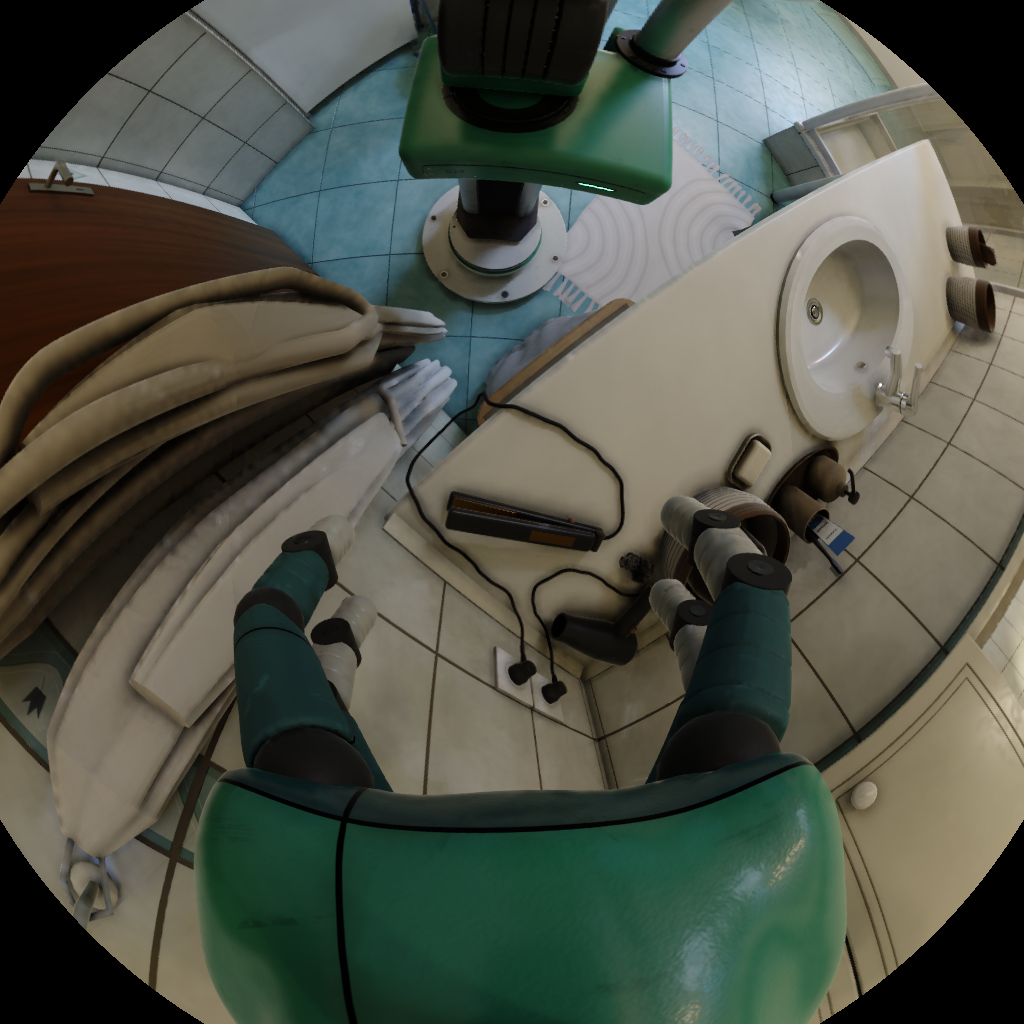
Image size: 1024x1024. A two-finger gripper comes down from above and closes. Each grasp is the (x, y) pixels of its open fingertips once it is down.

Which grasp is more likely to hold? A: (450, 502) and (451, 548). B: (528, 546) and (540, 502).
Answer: B

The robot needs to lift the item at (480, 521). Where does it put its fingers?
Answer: [[514, 543], [535, 502]]

